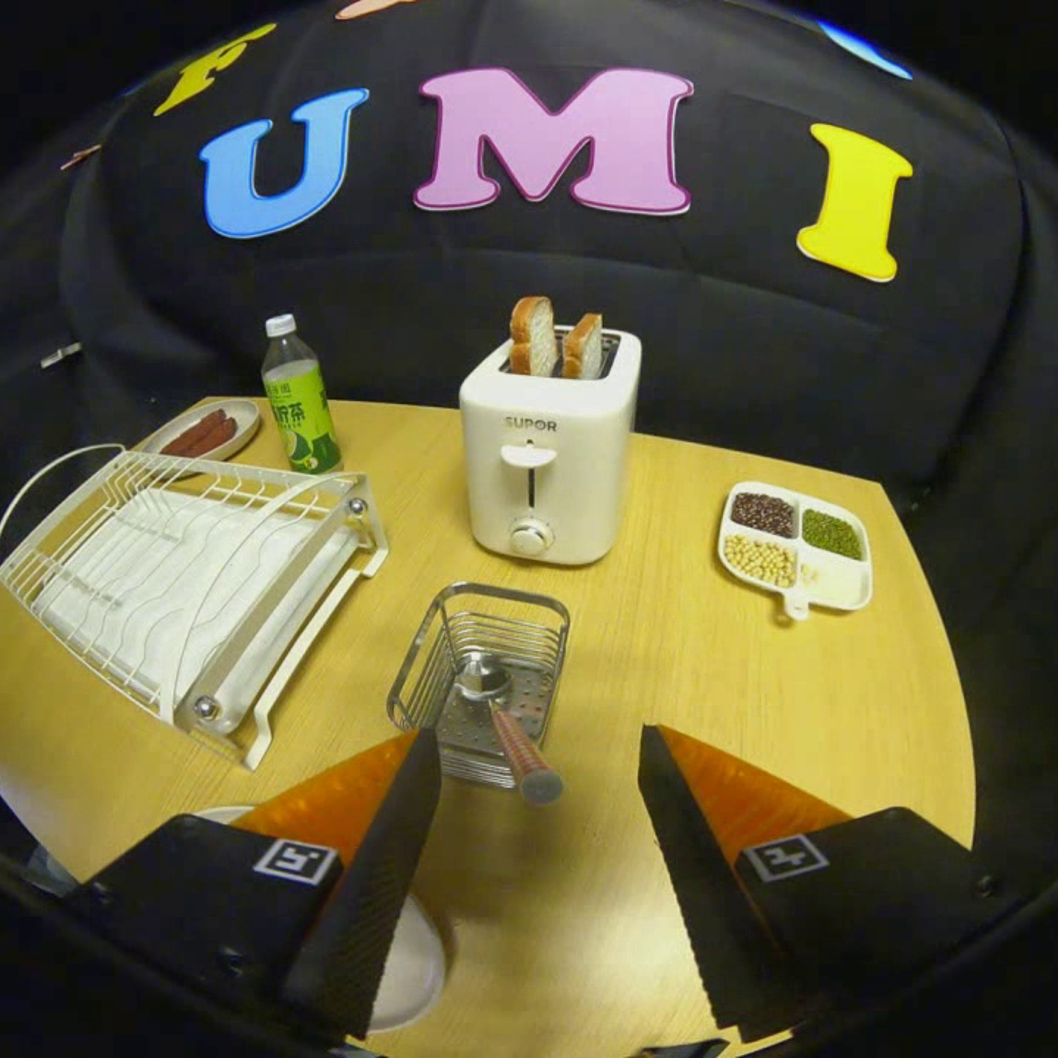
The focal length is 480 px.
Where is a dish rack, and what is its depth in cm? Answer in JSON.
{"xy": [187, 570], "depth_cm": 35.0}
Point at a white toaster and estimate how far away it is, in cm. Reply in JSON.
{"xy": [545, 423], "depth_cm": 29.4}
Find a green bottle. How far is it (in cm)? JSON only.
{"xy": [291, 365], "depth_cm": 37.7}
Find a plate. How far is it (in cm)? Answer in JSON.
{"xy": [238, 409], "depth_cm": 58.6}
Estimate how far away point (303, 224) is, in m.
0.461
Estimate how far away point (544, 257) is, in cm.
49.9
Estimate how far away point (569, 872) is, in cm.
20.3
